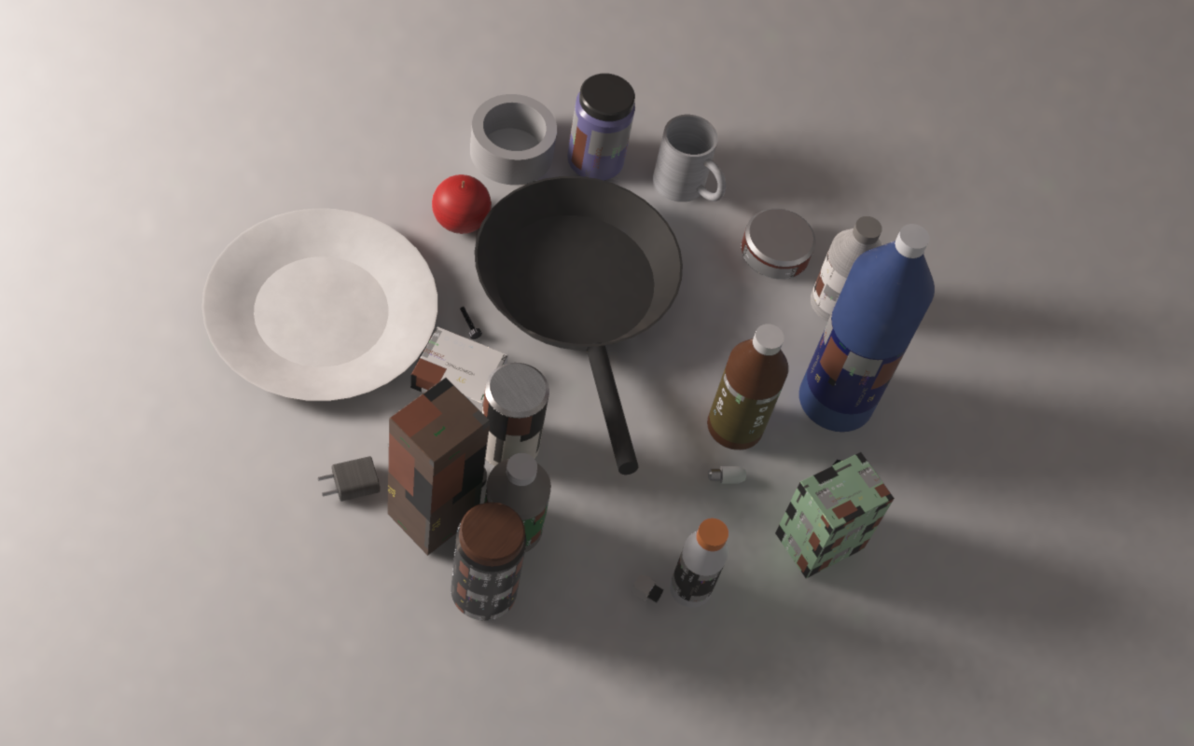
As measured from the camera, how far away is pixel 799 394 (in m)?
1.81

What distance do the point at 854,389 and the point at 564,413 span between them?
1.045 feet

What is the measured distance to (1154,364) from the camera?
189.9 cm

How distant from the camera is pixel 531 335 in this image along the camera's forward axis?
178.4cm

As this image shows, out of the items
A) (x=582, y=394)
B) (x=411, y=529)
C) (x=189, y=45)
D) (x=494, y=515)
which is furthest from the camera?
(x=189, y=45)

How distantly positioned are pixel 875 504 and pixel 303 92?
0.88m

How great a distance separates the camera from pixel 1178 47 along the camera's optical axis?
2.19m

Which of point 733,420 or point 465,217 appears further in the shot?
point 465,217

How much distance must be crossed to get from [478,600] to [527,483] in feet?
0.41

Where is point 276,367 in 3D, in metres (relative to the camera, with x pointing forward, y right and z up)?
(1.743, -0.350, 0.006)

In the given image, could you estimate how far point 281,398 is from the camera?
5.689 ft

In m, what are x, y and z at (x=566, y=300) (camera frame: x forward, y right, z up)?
(1.842, -0.035, 0.083)

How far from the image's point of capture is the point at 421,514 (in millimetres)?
1596

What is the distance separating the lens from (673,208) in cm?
193.7

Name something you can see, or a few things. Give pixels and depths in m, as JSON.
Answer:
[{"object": "plate", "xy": [319, 304], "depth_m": 1.799}, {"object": "bottle", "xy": [521, 492], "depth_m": 1.581}]

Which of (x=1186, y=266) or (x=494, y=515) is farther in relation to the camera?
(x=1186, y=266)

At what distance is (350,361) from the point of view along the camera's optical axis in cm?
176.5

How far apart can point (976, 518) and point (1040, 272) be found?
1.195 feet
